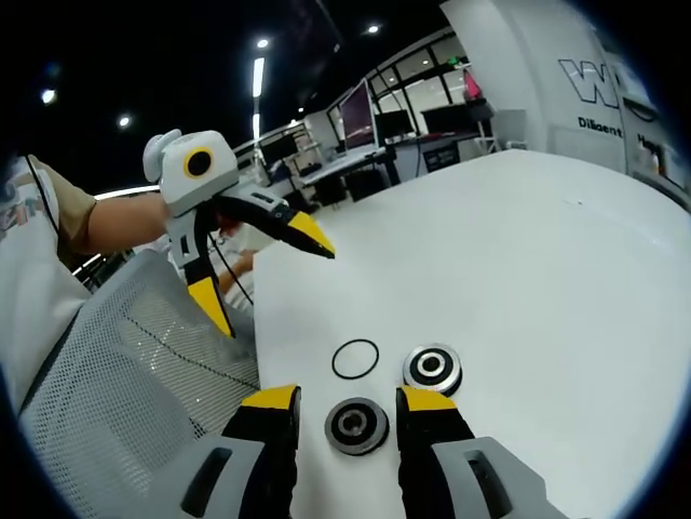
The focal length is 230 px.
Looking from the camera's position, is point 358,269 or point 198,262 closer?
point 198,262

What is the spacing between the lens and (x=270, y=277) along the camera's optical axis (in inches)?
15.65

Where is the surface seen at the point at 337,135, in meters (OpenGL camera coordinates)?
(-0.248, 3.060, -4.399)

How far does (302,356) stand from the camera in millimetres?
218

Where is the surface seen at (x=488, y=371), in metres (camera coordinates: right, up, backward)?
(0.106, -0.074, -0.138)

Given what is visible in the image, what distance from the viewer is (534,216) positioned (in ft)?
0.899

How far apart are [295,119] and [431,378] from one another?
5.284 metres

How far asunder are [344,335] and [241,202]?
0.164 metres

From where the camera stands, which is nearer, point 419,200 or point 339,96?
point 419,200

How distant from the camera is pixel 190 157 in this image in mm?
141

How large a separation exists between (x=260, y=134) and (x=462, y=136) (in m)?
4.031

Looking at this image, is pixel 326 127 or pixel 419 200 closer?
pixel 419 200

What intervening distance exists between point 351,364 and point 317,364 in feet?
0.111

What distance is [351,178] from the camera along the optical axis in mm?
2618

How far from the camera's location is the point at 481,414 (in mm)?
115

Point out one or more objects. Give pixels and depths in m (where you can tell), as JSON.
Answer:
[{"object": "thin black rubber ring", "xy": [356, 357]}, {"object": "darker-rimmed wheel", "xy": [356, 423], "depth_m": 0.127}]

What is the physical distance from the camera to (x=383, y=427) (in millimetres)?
120

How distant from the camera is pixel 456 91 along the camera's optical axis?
2.127 m
